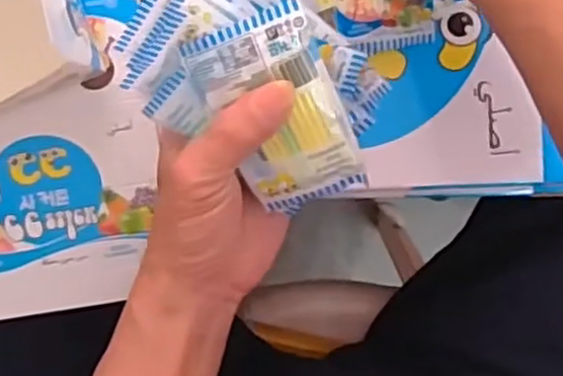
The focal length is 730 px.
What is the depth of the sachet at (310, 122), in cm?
36.0
